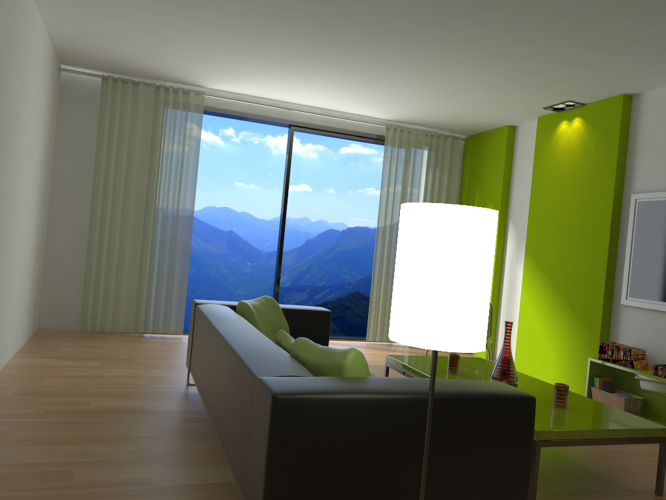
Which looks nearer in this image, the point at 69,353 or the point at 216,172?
the point at 69,353

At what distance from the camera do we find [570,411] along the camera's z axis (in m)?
3.07

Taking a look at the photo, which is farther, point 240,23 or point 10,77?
point 240,23

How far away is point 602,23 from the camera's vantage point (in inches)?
141

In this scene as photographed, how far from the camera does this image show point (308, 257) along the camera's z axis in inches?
509

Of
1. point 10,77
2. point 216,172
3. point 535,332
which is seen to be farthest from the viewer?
point 216,172

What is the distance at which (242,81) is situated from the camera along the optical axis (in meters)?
5.67

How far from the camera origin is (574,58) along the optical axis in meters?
4.23

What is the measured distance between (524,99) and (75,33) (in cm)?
398

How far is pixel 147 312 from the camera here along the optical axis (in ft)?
19.7

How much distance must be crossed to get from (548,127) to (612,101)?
0.82 metres

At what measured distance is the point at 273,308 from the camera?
4.03 meters

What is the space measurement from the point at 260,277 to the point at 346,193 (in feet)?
8.77

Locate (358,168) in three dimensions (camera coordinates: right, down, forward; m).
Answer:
(0.56, -1.83, 12.90)

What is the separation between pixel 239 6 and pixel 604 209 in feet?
11.3

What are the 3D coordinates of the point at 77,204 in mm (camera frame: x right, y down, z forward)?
(-2593, -458, 5844)

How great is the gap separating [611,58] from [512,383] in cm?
256

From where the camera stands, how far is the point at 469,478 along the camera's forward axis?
203cm

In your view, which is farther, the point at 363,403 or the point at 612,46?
the point at 612,46

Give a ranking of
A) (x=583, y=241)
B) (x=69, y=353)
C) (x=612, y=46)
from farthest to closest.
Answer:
1. (x=583, y=241)
2. (x=69, y=353)
3. (x=612, y=46)

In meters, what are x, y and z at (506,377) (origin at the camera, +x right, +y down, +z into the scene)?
(1.04, 0.76, 3.45)

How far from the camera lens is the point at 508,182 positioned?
648 centimetres

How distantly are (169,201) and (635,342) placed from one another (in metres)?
4.55
